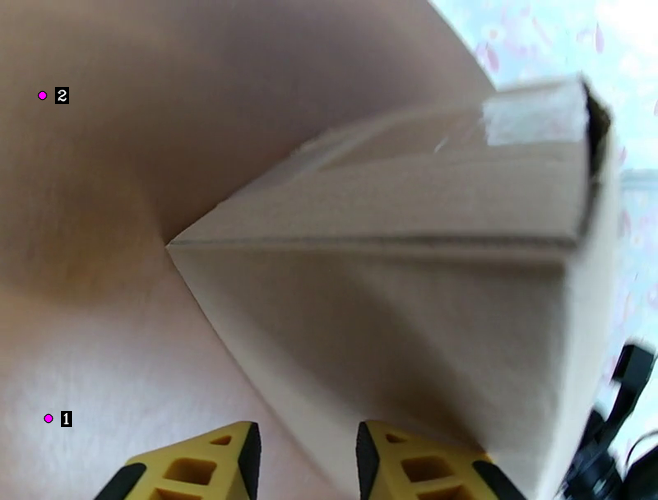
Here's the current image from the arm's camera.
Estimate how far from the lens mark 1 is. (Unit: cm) 11.8 cm
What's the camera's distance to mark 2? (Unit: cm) 11.2 cm
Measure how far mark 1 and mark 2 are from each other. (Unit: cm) 15.9 cm
